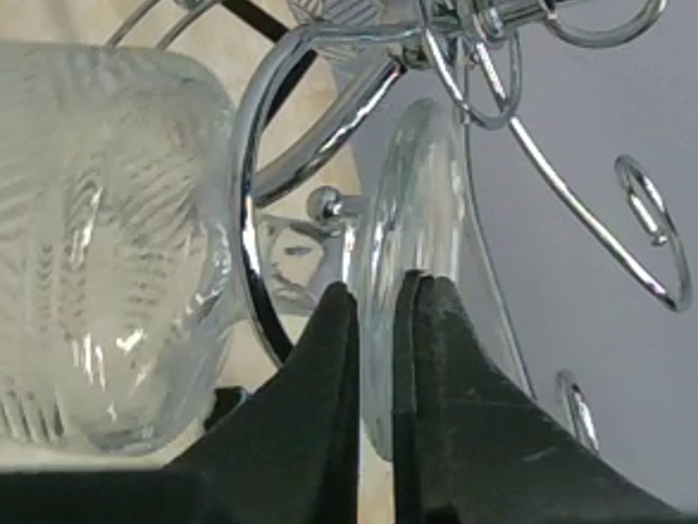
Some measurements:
### Give me the range from the camera to the surface at (332, 441). Reply in plain English.
The surface at (332, 441) is at a depth of 8.9 centimetres.

### Can you tell if the surface at (291, 398) is closer to the camera than the surface at (551, 134)?
Yes

### Estimate the real-world distance between the surface at (332, 441) and the surface at (29, 25). Reply in plain English.
The distance of the surface at (332, 441) from the surface at (29, 25) is about 50.6 centimetres.

